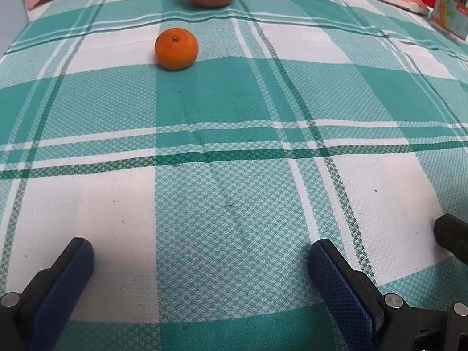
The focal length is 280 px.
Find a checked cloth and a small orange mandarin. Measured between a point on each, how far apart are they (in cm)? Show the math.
Checked cloth: at (322, 113), depth ≈ 16.4 cm
Small orange mandarin: at (175, 47), depth ≈ 17.9 cm
Difference across the image ≈ 10.8 cm
Depth difference = 17.9 - 16.4 = 1.5 cm
Total distance = √(difference across the image² + depth difference²) = √(10.8² + 1.5²) = 10.9 cm
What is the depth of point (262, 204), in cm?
12.6
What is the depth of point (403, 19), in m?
0.317
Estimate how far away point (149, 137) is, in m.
0.152
